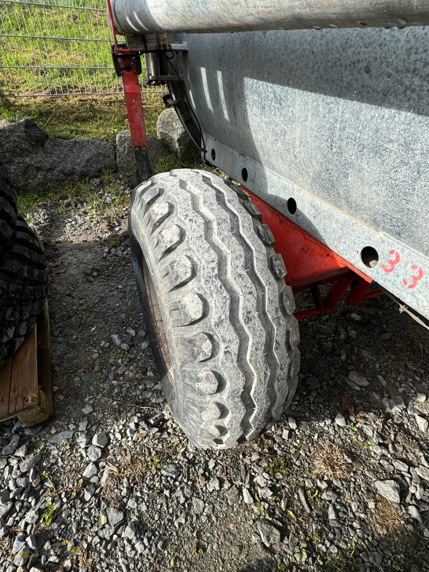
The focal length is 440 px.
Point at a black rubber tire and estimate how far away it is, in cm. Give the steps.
Position in the image: (213, 306)
Edge pixels: (179, 169), (245, 442)
Size in the image = √((245 - 179)² + (442 - 169)²) = 281 px
Physical size ≈ 85.0 cm
Distance = focal length × physical size / size in the image = 440 × 85.0 / 281 = 133.1 cm
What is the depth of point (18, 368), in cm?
186.0
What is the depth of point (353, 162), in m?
1.205
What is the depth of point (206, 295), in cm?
128.4
